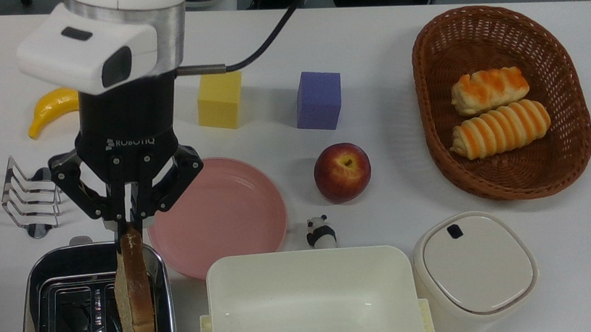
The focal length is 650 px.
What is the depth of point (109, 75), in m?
0.43
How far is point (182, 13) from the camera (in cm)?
46.5
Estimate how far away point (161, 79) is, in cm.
49.2
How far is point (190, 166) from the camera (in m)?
0.56
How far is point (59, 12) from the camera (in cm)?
44.7
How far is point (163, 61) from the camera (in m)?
0.47
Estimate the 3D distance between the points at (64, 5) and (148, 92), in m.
0.08
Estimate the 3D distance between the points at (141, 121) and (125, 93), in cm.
2.6
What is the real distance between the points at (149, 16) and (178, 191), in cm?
16.8
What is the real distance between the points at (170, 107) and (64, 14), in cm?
10.4
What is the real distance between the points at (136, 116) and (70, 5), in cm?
8.8
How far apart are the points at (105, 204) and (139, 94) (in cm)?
12.2
